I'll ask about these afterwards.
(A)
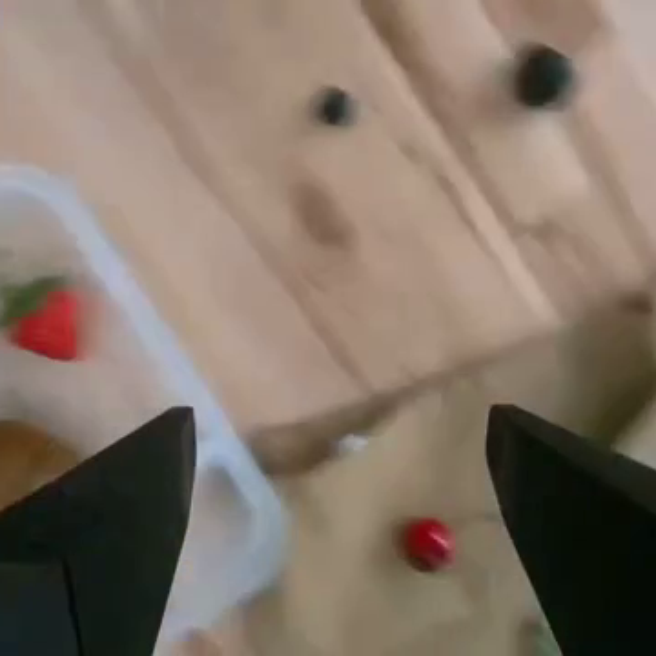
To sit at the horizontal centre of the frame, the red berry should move left.
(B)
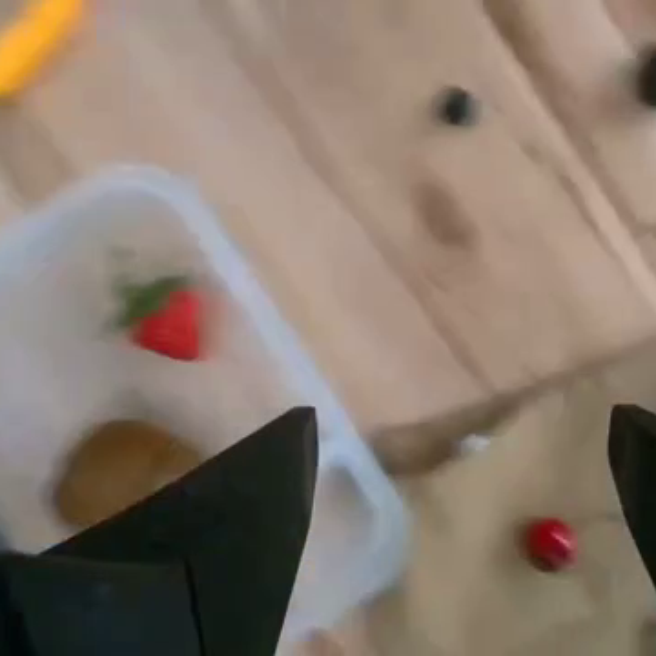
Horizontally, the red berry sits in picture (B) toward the right.
